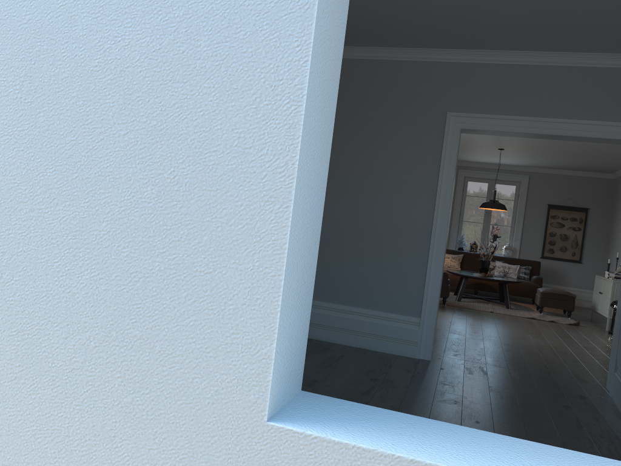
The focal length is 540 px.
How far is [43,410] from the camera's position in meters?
1.07

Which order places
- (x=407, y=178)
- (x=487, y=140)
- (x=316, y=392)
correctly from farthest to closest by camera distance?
(x=487, y=140)
(x=407, y=178)
(x=316, y=392)

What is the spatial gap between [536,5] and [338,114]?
76.8 inches

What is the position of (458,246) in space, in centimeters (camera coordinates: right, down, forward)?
(318, 37, 1157)

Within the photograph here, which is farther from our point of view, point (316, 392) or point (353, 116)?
point (353, 116)

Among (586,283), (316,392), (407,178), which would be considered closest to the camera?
(316,392)

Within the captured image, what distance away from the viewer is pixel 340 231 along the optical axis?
504 centimetres

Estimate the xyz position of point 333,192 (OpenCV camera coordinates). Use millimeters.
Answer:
(220, -347, 5065)

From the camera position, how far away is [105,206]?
104 centimetres

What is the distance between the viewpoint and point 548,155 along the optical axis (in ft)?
31.2

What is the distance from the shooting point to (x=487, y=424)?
3310 millimetres

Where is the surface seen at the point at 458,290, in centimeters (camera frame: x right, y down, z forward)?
(277, 114, 1004)

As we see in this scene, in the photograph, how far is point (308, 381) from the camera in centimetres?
372

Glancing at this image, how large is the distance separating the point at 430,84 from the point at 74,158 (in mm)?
4230

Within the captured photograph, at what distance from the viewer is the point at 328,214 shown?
507 cm

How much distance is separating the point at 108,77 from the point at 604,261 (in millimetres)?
11579

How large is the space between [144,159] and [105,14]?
0.30 metres

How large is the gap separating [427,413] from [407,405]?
0.16m

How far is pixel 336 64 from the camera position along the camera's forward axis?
108 centimetres

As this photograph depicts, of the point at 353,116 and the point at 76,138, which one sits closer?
the point at 76,138

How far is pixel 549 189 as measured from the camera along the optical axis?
1119 cm

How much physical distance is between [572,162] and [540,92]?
20.1 feet

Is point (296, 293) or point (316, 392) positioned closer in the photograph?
point (296, 293)
